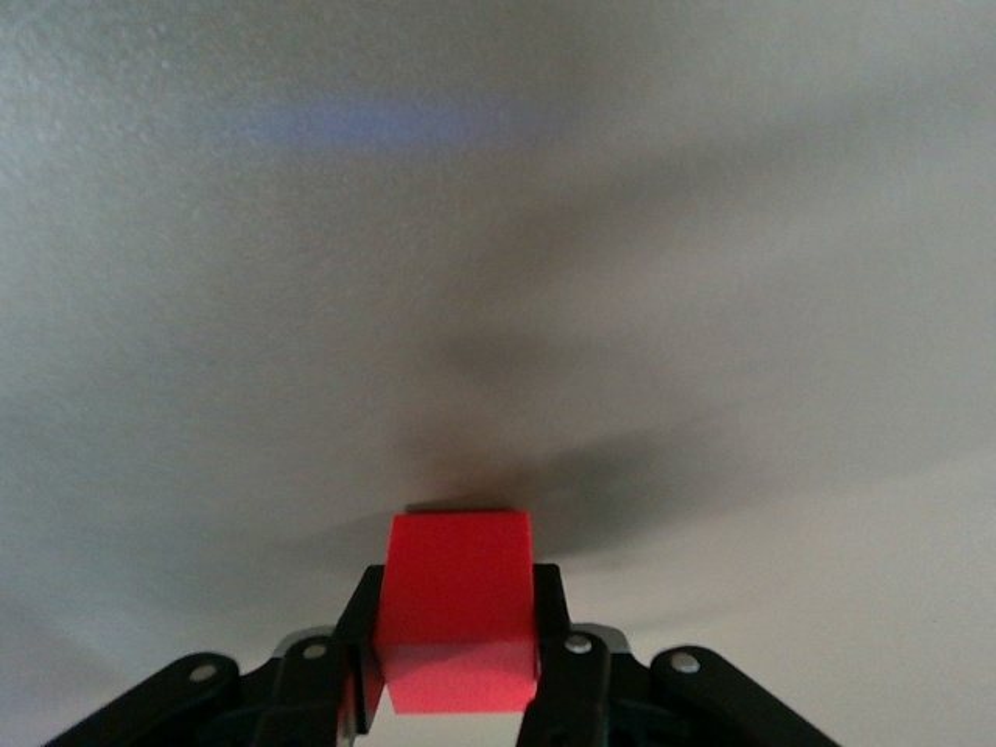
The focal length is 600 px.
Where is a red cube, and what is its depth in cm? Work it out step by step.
Position in the image: (461, 612)
Endpoints: (452, 512), (456, 711)
Size in pixels = sqrt((456 - 452)**2 + (711 - 512)**2) = 199 px
True size ~ 4.7 cm
Depth = focal length * true size / size in pixels = 600 * 4.7 / 199 = 14.2 cm
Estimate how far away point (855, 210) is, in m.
0.104
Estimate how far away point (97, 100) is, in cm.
9.2
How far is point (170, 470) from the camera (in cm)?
14.2
